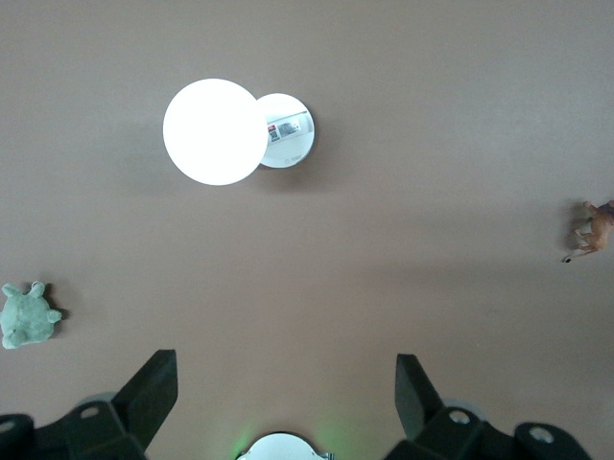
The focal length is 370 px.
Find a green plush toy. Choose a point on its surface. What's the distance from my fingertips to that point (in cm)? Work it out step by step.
Where the fingertips would meet: pixel (286, 374), depth ≈ 16.4 cm
Green plush toy: pixel (29, 320), depth ≈ 66.6 cm
Ahead = object depth − fingertip depth = 66.6 − 16.4 = 50.2 cm
Right of the fingertips ≈ -49.8 cm
Down from the fingertips ≈ 9.4 cm
Distance = √(ahead² + right² + down²) = √(50.2² + (-49.8)² + 9.4²) = 71.3 cm
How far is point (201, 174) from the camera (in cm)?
42.8
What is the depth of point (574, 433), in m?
0.726
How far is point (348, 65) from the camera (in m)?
0.612
